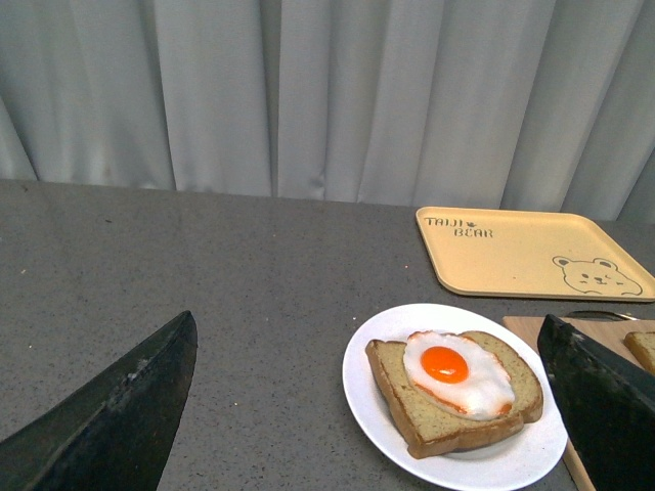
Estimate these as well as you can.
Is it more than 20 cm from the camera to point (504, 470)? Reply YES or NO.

YES

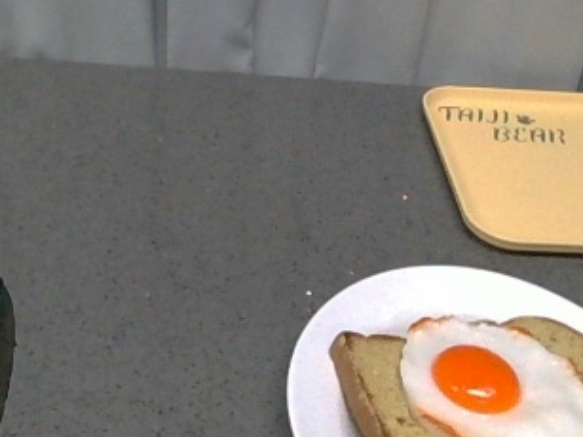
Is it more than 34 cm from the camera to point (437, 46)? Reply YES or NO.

YES

